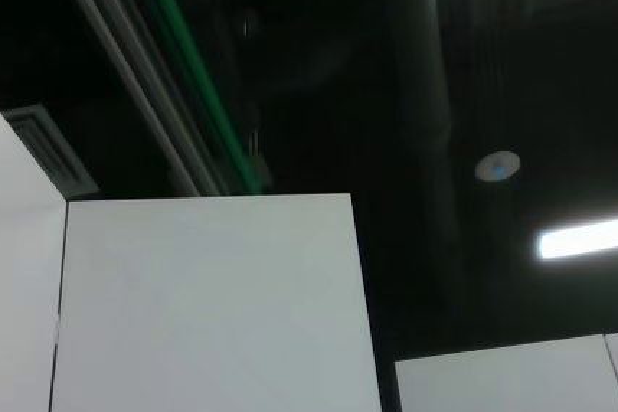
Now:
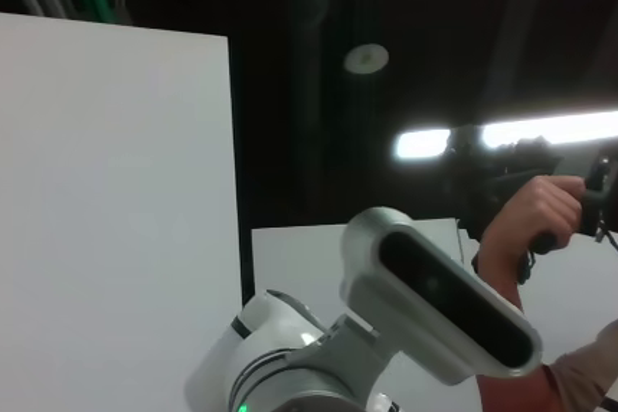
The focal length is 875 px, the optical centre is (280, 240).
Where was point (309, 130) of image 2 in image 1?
[447, 241]
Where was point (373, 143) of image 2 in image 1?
[515, 245]
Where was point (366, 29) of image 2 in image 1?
[494, 138]
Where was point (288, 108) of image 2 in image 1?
[424, 222]
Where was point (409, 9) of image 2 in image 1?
[535, 114]
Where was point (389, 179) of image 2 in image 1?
[536, 281]
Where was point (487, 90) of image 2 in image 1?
out of view
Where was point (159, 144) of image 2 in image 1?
[294, 303]
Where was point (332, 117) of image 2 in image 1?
[469, 225]
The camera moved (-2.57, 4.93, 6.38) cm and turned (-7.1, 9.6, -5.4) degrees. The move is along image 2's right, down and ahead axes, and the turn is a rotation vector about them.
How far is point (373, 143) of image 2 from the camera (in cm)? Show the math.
Match in image 1: (515, 245)
Lens distortion: small
With the camera's turn undone = (515, 245) rotated by (7.1, -9.6, 5.4) degrees = (368, 152)
Disparity in y = 152 - 143 = 9 px, too small to triangulate
Estimated depth ≈ 491.8 cm
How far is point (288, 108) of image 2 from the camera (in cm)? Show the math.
Match in image 1: (424, 222)
Lens distortion: small
With the camera's turn undone = (424, 222) rotated by (7.1, -9.6, 5.4) degrees = (283, 120)
Disparity in y = 120 - 108 = 12 px
Pixels from centre = 120 - 240 = -120 px
Depth = (focal length · move down - pixels from centre · move ahead) / disparity = (875 · 4.93 - (-120) · 6.38) / 12 = (4313.75 - (-765.6)) / 12 = 5079.35 / 12 = 423.3 cm
